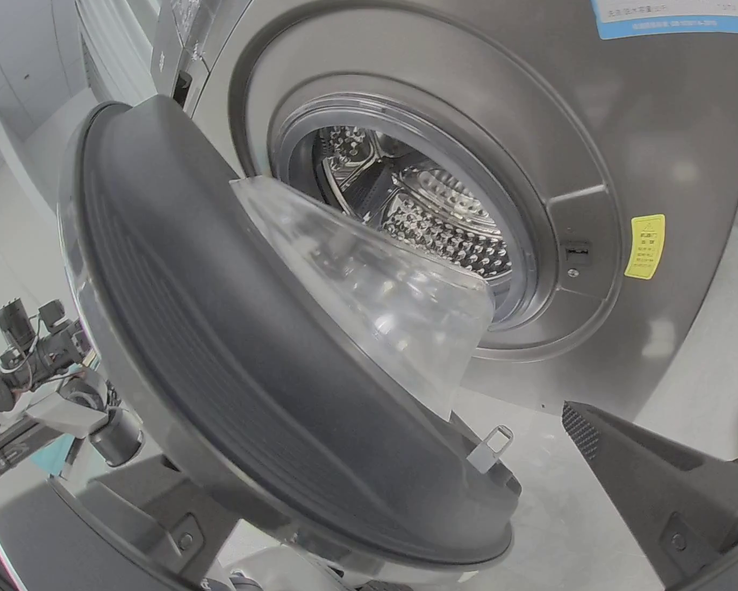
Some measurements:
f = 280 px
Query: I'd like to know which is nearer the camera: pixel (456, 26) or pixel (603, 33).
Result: Pixel (603, 33)
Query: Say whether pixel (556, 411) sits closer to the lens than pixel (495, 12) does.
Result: No
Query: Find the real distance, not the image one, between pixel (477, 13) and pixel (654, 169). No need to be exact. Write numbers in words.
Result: Eleven centimetres
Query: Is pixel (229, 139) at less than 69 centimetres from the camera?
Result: Yes
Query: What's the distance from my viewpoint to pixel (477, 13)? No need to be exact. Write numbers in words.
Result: Eight centimetres
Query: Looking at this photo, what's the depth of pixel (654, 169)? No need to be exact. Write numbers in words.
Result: Eight centimetres
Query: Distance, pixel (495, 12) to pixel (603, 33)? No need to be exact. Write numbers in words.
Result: Five centimetres
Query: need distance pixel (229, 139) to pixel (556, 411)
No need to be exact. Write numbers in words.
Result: Sixty-six centimetres
